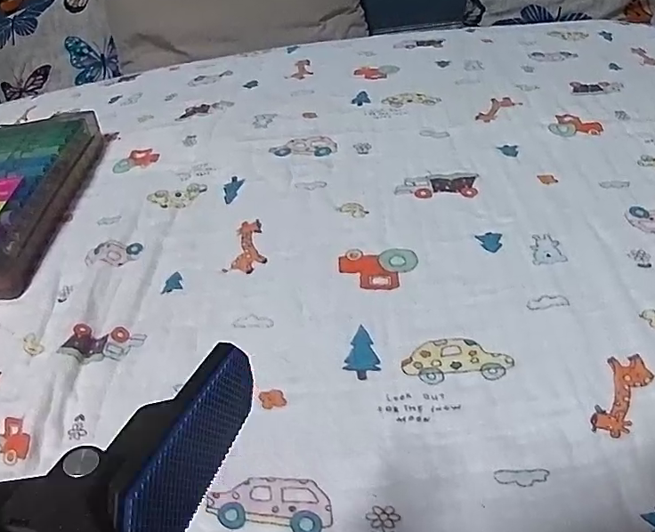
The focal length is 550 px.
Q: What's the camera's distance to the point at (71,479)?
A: 8 cm
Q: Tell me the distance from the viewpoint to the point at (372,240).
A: 33 cm
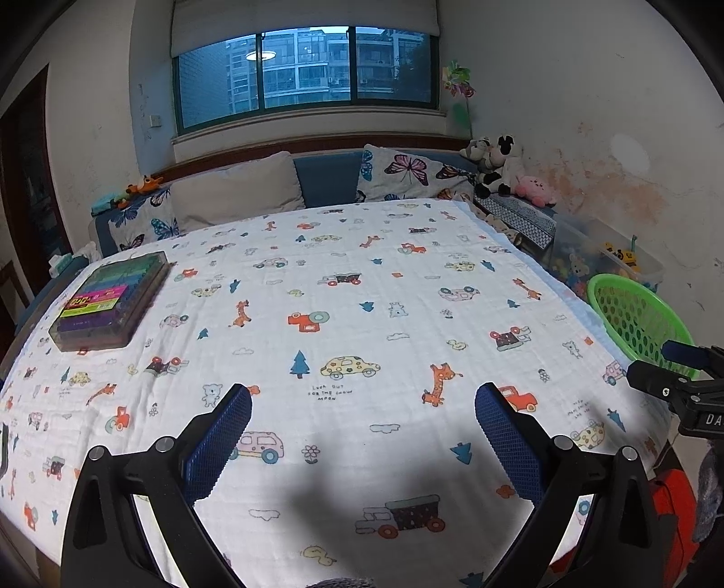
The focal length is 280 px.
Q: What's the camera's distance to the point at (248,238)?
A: 49 cm
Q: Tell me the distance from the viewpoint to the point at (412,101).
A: 174 cm
